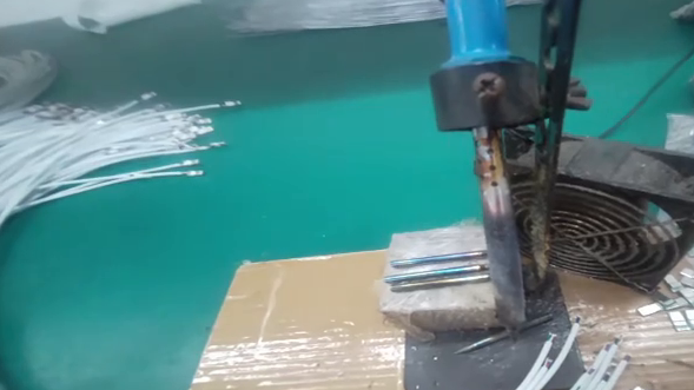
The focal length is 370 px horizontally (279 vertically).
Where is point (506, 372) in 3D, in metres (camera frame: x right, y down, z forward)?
(0.090, 0.140, 0.190)

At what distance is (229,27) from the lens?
30.75 inches

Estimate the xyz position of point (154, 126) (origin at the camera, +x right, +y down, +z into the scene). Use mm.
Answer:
(-221, -104, 584)

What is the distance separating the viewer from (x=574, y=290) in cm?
21.2

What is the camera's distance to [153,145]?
1.819 ft

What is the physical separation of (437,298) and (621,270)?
0.117m

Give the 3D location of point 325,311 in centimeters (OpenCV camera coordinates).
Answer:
(-1.6, 11.4, 28.1)

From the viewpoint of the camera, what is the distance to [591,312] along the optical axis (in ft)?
0.646

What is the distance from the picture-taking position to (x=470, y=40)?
0.109 metres

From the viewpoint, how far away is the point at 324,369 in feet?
0.804

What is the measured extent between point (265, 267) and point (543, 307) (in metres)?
0.227

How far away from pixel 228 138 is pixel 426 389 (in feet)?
1.455

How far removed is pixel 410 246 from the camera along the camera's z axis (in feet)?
0.768

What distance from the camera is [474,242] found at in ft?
0.706

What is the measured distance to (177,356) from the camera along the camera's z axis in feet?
0.996
